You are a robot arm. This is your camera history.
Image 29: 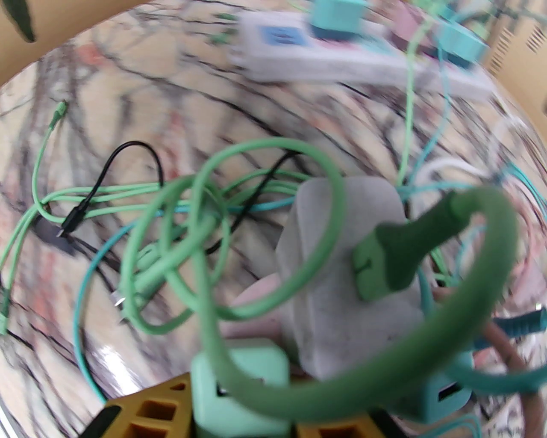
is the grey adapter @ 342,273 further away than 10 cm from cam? No
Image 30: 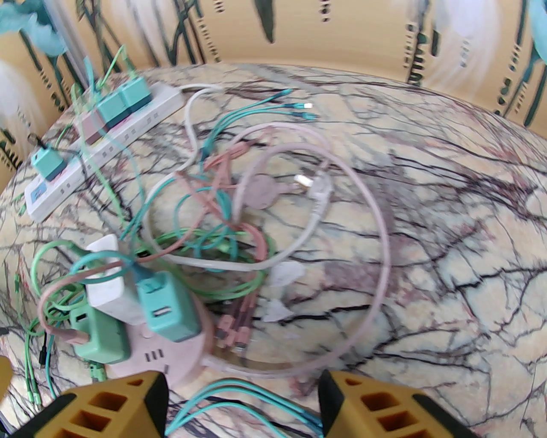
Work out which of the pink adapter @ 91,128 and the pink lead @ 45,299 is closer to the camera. The pink lead
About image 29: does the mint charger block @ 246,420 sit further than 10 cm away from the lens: No
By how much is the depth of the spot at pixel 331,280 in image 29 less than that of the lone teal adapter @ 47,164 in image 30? 26.1 cm
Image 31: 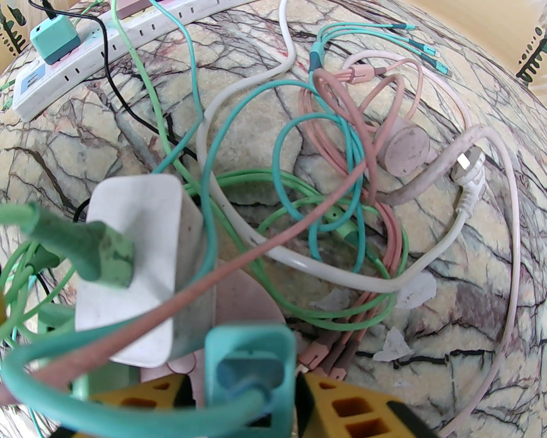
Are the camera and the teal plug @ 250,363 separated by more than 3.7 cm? Yes
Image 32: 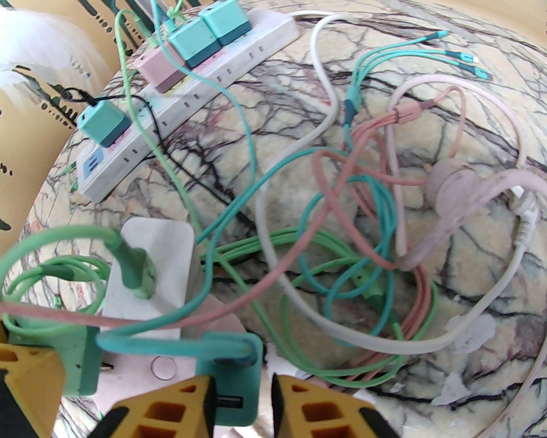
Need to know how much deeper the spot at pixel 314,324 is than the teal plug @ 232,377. 7.0 cm
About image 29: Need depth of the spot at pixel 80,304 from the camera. 13.9 cm
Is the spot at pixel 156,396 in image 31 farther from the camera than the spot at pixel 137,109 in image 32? No
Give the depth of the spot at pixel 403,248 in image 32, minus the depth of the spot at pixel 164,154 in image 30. -22.5 cm
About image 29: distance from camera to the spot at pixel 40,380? 11.8 cm
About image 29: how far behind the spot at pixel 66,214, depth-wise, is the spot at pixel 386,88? 5.2 cm
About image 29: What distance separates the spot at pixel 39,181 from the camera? 16.8 cm
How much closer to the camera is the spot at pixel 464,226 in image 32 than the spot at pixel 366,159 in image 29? 4.3 cm
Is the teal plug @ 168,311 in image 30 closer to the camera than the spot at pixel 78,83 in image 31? Yes
